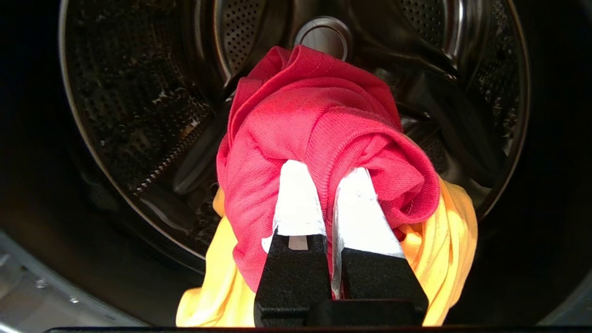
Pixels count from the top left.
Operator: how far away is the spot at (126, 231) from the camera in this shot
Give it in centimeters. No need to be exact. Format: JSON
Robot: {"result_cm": 34}
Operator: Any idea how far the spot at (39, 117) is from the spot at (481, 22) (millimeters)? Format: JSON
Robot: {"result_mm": 585}
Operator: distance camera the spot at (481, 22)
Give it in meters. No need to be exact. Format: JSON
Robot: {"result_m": 0.46}
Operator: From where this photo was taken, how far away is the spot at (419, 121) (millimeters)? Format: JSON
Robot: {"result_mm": 647}
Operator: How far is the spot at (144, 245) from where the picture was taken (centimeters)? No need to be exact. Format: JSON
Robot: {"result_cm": 34}
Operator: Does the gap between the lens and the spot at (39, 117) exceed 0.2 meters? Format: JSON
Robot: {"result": true}
